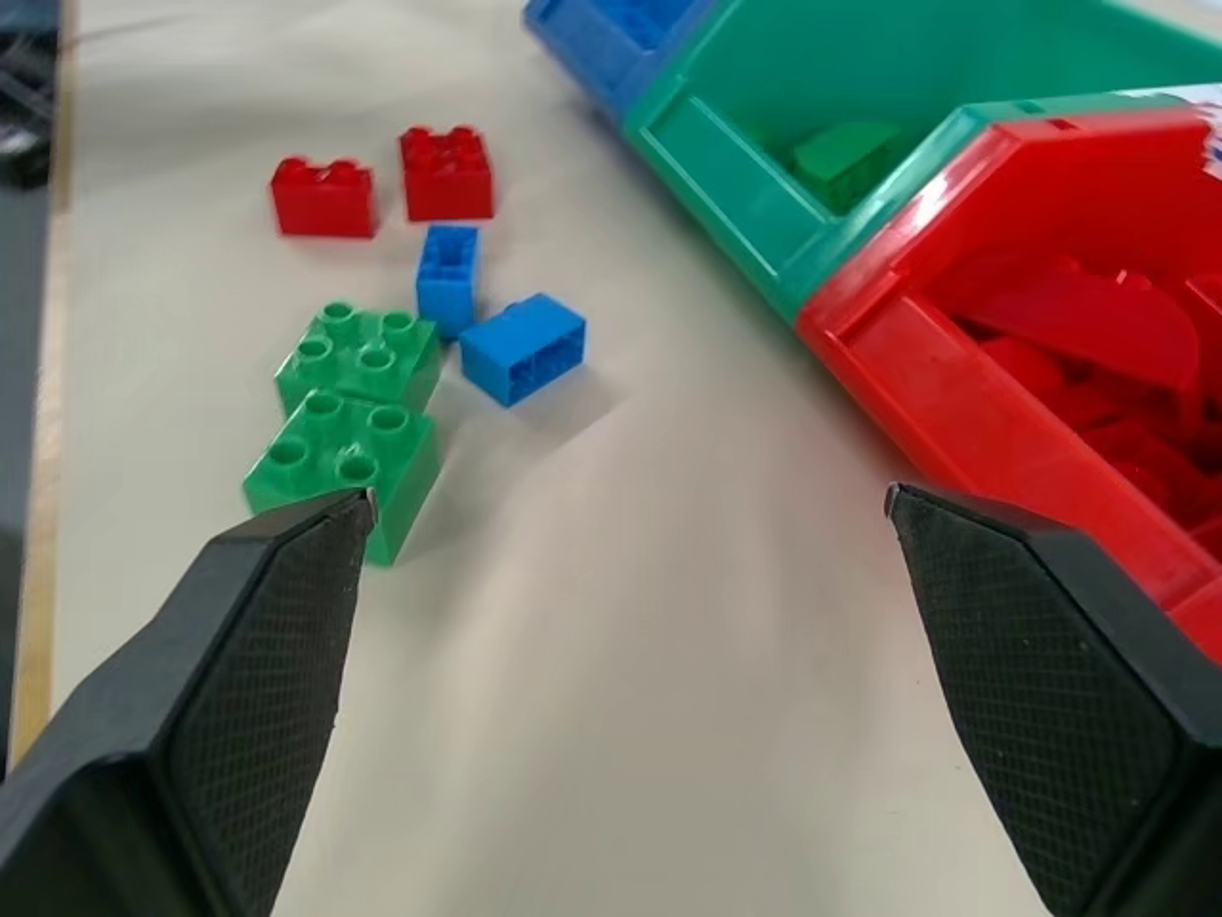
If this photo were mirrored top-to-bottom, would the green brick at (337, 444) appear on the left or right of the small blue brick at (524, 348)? left
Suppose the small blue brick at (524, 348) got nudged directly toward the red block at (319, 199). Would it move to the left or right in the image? left
